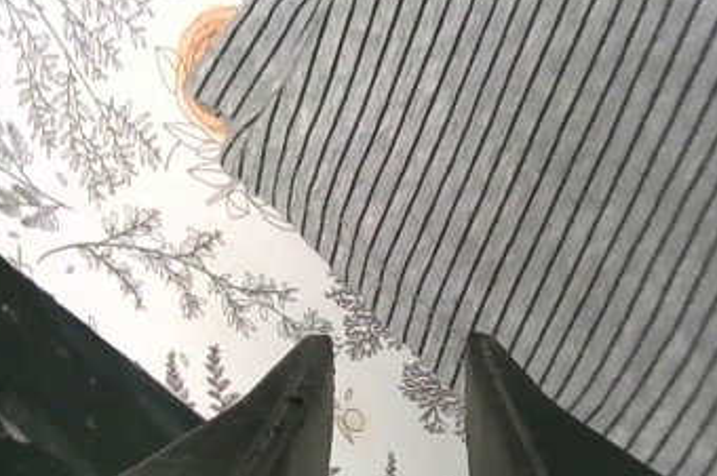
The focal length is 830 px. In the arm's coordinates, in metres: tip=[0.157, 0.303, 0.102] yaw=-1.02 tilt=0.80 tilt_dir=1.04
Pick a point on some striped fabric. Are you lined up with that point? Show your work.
Striped fabric: at (627, 70)
Where the gripper would land if lowered vertically: (541, 266)
Offset right in the picture: about 0.021 m
Offset up in the picture: about 0.052 m
Picture right, in the arm's axes = (cos(yaw), sin(yaw)) = (cos(-1.02), sin(-1.02)) = (0.523, -0.852)
Picture up, in the arm's axes = (-sin(yaw), cos(yaw)) = (0.852, 0.523)
Move = offset right * picture right + offset up * picture up = 0.021 * (0.523, -0.852) + 0.052 * (0.852, 0.523) = (0.055, 0.009) m
New position = tip + move = (0.157, 0.303) + (0.055, 0.009) = (0.212, 0.312) m
Distance to move = sqrt(0.055^2 + 0.009^2) = 0.056 m
Lined up (within 0.02 m)? 0.056 >= 0.02, so no
